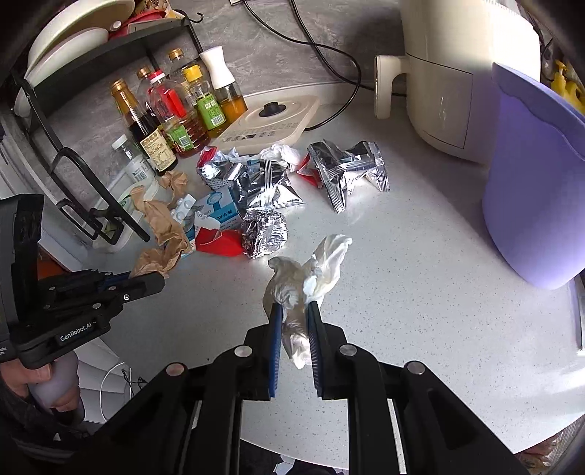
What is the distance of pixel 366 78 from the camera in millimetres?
354

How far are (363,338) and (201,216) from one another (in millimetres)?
196

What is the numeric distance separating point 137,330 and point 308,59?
0.569 meters

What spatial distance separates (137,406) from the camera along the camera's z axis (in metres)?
0.044

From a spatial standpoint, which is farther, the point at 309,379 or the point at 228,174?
the point at 228,174

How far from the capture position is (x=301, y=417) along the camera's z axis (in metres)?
0.134

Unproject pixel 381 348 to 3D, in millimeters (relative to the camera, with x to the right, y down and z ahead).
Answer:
(68, 75, 151)

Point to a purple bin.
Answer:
(534, 183)

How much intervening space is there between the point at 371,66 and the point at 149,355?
60.6 centimetres

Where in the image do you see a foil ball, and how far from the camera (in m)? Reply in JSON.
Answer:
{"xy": [264, 230], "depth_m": 0.199}

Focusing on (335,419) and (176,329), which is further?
(176,329)

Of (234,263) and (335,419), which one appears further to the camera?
(234,263)

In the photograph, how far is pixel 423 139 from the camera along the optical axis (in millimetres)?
263

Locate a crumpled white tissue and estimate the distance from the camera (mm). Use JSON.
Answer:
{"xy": [311, 274], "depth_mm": 126}

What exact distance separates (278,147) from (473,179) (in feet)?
0.846

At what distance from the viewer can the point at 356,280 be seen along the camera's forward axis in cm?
18.8

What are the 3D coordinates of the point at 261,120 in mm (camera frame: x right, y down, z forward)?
(-59, -249, 376)

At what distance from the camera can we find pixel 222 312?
0.660ft

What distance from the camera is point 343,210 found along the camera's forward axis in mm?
230

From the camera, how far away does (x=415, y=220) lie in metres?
0.206
